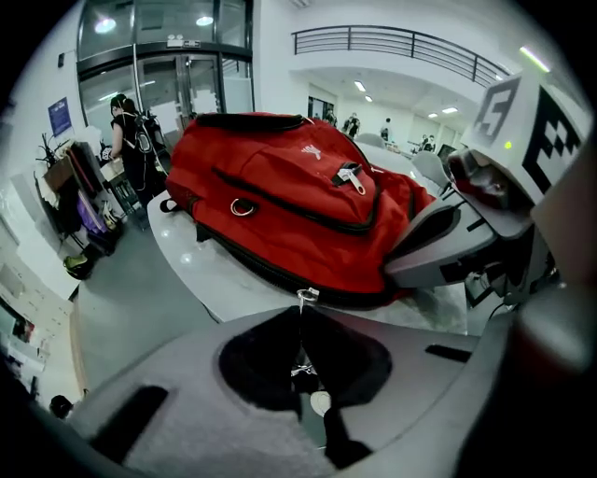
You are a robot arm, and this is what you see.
Prompt: How far away from the viewer does the surface at x=261, y=221 sit? Use a full sentence.
Response: From the viewpoint of this photo, the surface at x=261, y=221 is 6.2 inches away.

Prompt: Distance of the lowest zipper @ x=265, y=274 from the lens? Use a full sentence.
Response: The lowest zipper @ x=265, y=274 appears at a camera distance of 4.9 inches.

Prompt: Is the surface at x=283, y=301 at less than 9 inches from the camera?
Response: Yes.

Prompt: please estimate depth for the surface at x=189, y=230
Use a full sentence.
Response: The image puts the surface at x=189, y=230 at a depth of 7.0 inches.

Prompt: how far the surface at x=189, y=230 from the lowest zipper @ x=265, y=274
Use a full sentence.
Response: Measured point to point, the surface at x=189, y=230 and the lowest zipper @ x=265, y=274 are 5.8 inches apart.

